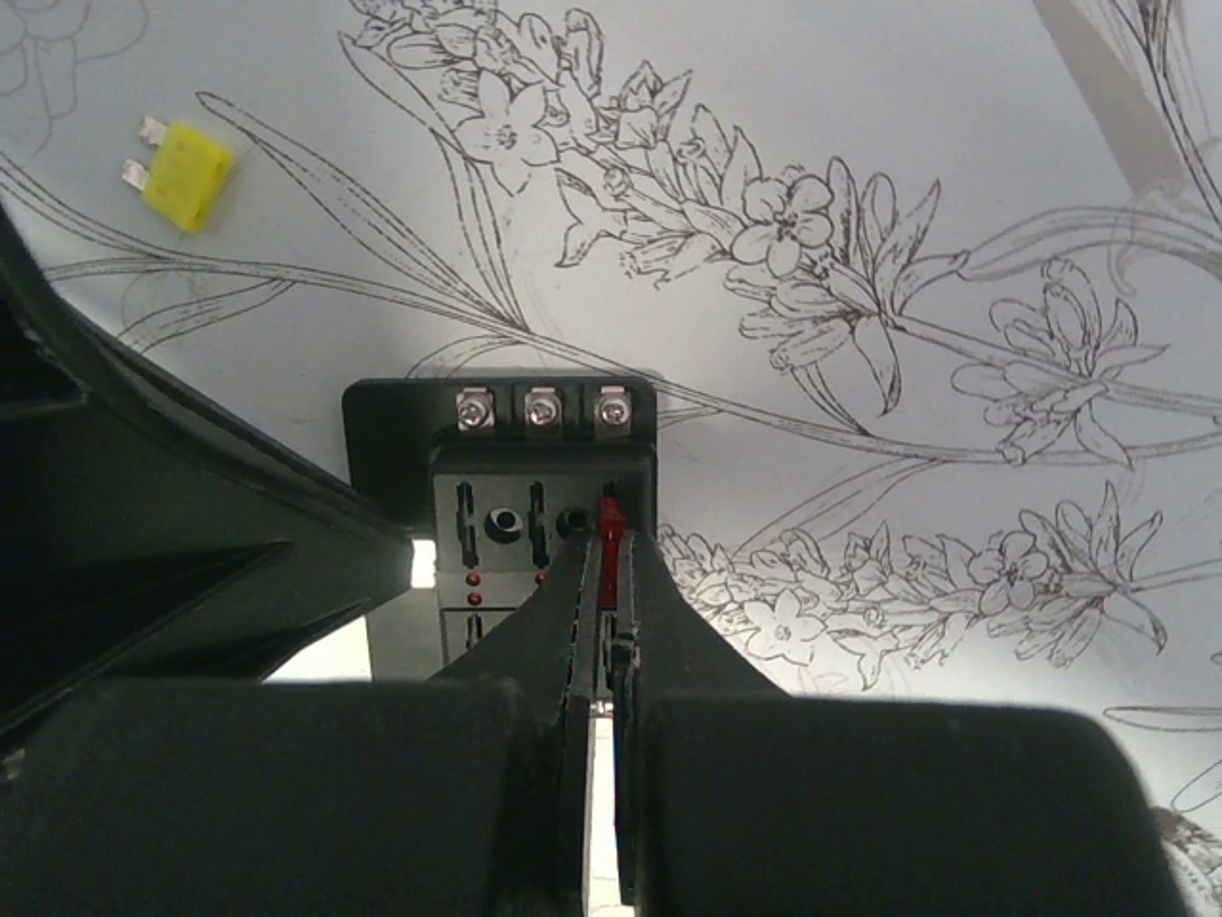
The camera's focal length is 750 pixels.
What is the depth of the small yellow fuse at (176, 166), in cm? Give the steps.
True span ≈ 2.0 cm
Endpoints: (155, 210), (196, 128)
Apparent span = √((196 − 155)² + (210 − 128)²) = 92 px
Distance = focal length × true span / apparent span = 750 × 2.0 / 92 = 16.3 cm
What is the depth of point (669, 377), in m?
0.170
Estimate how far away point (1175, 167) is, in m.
0.158
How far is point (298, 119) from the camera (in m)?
0.156
